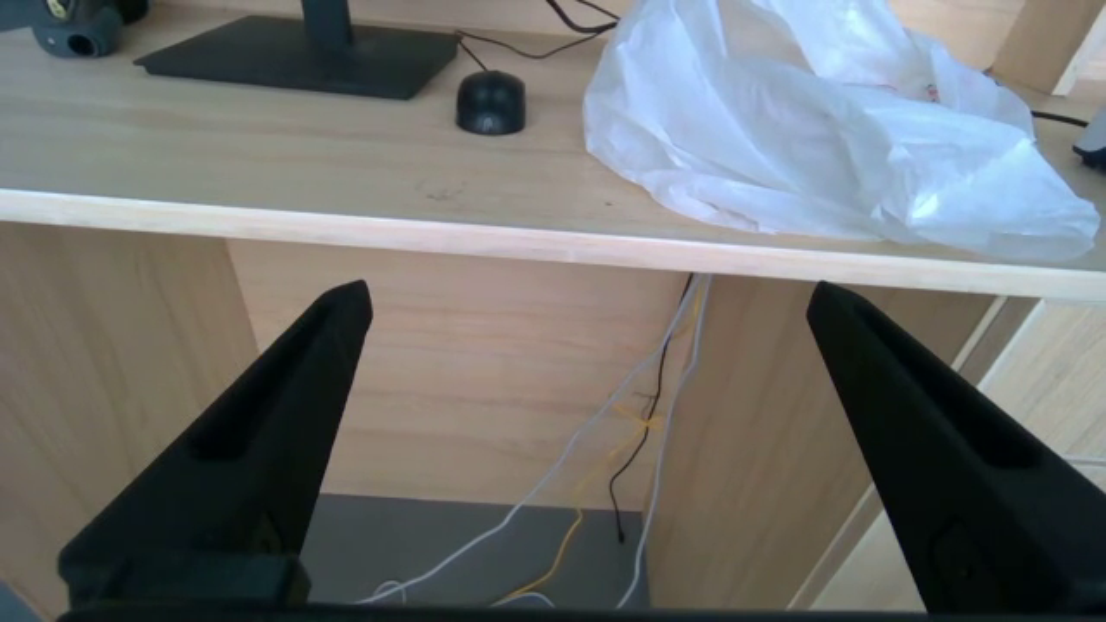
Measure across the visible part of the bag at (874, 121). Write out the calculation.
Physical size ≈ 23.6 cm
Edge pixels: (587, 91), (1033, 139)
Size in the image = √((1033 − 587)² + (139 − 91)²) = 449 px
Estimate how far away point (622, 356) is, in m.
0.923
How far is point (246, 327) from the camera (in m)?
0.911
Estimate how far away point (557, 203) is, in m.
0.325
